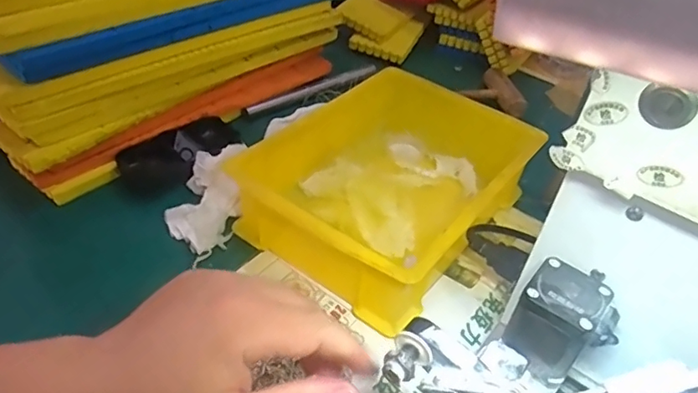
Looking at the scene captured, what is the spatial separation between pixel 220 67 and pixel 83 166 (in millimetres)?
162

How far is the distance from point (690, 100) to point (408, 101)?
333 millimetres

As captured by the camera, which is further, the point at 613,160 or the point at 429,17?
the point at 429,17

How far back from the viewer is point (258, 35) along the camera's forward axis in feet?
1.840

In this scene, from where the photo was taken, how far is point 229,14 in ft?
1.737

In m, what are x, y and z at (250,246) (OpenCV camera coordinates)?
(-0.083, 0.042, 0.459)

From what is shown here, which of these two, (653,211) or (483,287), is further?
(483,287)

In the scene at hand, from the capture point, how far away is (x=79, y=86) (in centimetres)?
45.0

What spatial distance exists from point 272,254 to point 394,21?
1.414 ft

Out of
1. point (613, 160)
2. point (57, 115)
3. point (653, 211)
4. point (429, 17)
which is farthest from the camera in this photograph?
point (429, 17)

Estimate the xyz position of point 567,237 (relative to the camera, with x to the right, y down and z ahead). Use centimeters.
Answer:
(13.0, 2.5, 32.6)

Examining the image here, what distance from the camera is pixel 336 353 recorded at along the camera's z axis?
0.843ft

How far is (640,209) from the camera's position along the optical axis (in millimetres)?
291

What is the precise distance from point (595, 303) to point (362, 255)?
0.465ft

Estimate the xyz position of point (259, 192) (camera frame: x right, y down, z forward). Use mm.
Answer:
(-64, -3, 395)

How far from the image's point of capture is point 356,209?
1.508 ft

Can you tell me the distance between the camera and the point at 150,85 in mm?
497

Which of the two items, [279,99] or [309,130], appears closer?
[309,130]

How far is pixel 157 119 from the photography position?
522mm

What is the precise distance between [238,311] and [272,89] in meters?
0.430

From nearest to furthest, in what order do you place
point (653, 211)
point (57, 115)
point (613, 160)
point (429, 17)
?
point (613, 160)
point (653, 211)
point (57, 115)
point (429, 17)

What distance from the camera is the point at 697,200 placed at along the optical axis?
9.21 inches

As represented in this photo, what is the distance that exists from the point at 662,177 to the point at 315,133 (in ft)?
0.990
